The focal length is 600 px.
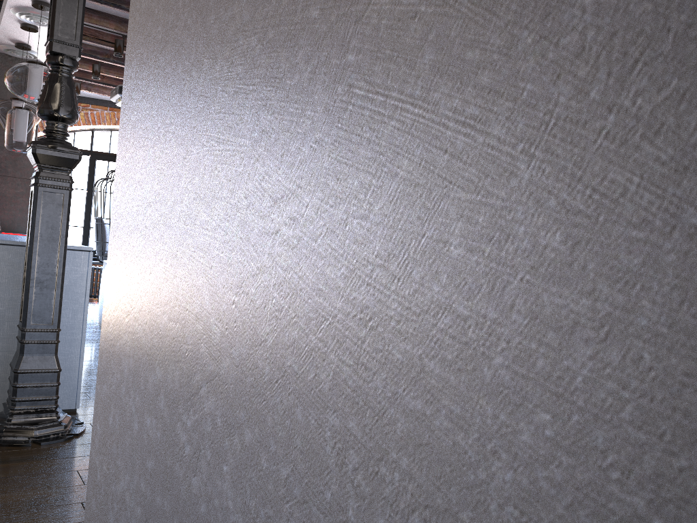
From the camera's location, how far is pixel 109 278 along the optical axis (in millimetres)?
1067

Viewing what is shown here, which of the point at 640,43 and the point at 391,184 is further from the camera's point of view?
the point at 391,184

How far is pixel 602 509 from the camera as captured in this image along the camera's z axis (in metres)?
0.27

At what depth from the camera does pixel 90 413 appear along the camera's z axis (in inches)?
121

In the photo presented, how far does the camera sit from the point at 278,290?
0.53 meters

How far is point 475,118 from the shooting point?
35cm

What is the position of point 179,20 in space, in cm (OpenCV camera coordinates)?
(-23, -34, 83)

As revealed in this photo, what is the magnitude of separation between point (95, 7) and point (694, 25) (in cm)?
549

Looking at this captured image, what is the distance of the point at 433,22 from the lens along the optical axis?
384 millimetres

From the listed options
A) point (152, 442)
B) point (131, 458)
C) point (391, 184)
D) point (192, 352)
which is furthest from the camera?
point (131, 458)

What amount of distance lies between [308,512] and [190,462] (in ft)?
0.86

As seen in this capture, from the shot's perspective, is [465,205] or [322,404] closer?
[465,205]

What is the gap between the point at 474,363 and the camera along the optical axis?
334 millimetres

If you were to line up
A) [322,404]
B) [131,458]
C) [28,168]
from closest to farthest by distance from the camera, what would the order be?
[322,404]
[131,458]
[28,168]

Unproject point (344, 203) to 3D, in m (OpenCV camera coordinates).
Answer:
(0.00, -0.05, 0.45)

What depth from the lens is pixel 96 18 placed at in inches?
194

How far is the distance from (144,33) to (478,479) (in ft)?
3.00

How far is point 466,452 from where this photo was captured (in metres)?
0.33

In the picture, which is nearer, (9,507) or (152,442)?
(152,442)

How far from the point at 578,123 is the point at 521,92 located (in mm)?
43

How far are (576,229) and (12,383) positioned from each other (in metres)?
2.86

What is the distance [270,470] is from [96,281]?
8.25 metres

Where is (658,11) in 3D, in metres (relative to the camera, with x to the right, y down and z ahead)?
(0.13, -0.11, 0.26)
